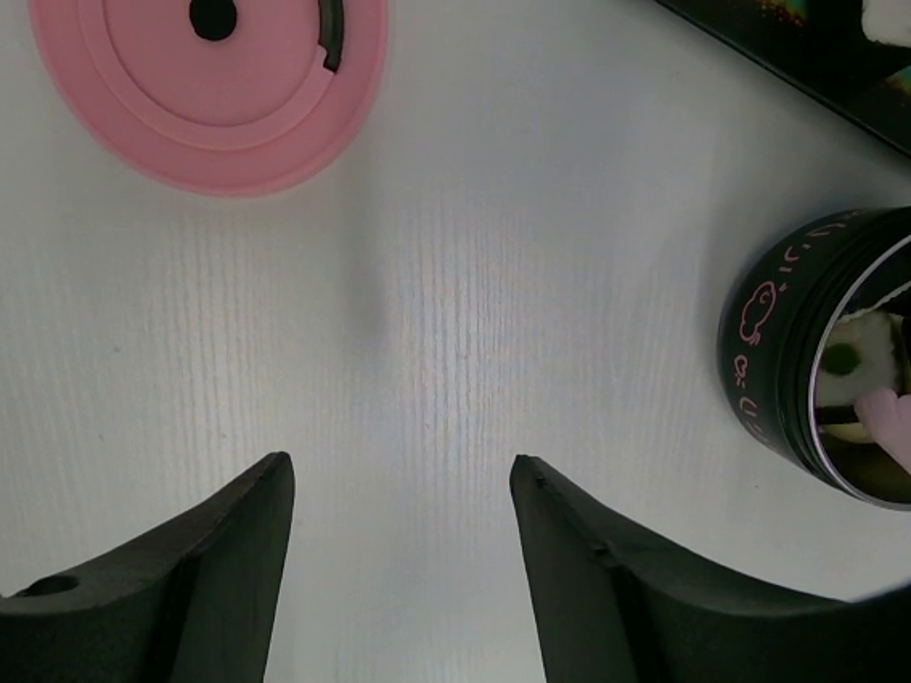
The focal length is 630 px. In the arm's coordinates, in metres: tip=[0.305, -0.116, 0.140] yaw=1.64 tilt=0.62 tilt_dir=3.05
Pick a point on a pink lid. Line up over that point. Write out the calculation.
Pink lid: at (204, 81)
Going straight down, the gripper lands at: (375, 361)
Error right in the image ≈ -0.062 m
Error up in the image ≈ 0.107 m
Image right, in the arm's axes = (cos(yaw), sin(yaw)) = (cos(1.64), sin(1.64)) = (-0.069, 0.998)
Image up, in the arm's axes = (-sin(yaw), cos(yaw)) = (-0.998, -0.069)
Move = error right * image right + error up * image up = -0.062 * (-0.069, 0.998) + 0.107 * (-0.998, -0.069) = (-0.103, -0.069) m
Goal = tip + move = (0.305, -0.116) + (-0.103, -0.069) = (0.202, -0.185) m
Distance to move = sqrt((-0.103)^2 + (-0.069)^2) = 0.124 m
Lined up before the move (within 0.02 m)? 0.124 >= 0.02, so no
